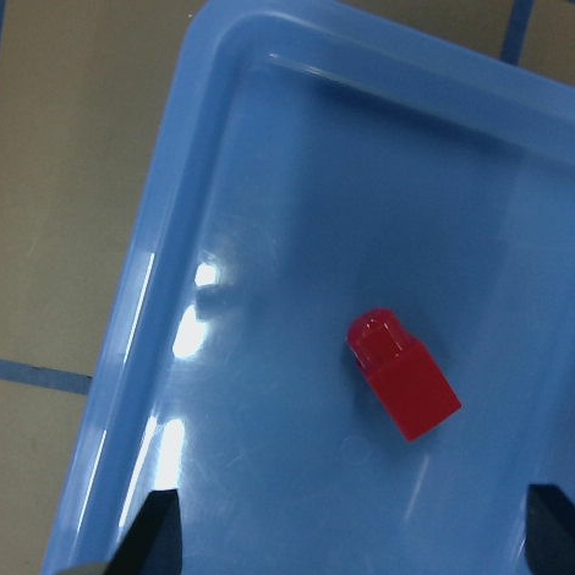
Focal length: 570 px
To keep a napkin apart from the red block @ [404, 376], which side of the photo, right or left, should it be placed on?
=> left
If the hand sits mid-frame, which side of it, right or left, has more room to spare because of the blue tray @ [149, 318]?
=> right
Would a gripper starting at the left edge of the image have less or more risk of hitting the red block @ [404, 376] than one at the right edge?
=> less
